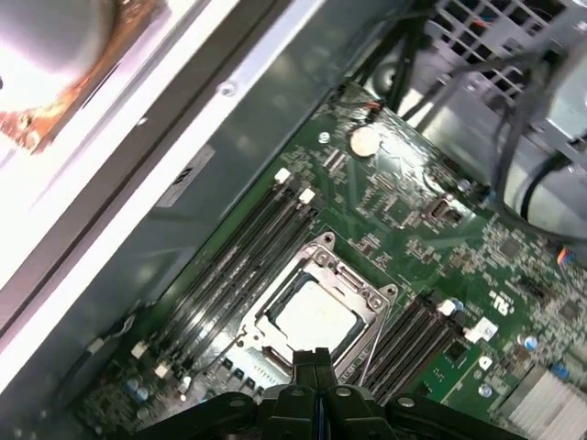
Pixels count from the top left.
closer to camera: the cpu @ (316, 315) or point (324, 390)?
point (324, 390)
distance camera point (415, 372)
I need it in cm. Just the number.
24.1
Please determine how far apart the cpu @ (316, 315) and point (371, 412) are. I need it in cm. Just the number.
14.3
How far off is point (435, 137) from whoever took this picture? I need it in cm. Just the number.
26.3
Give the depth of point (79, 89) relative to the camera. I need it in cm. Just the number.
27.0
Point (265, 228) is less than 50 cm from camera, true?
yes
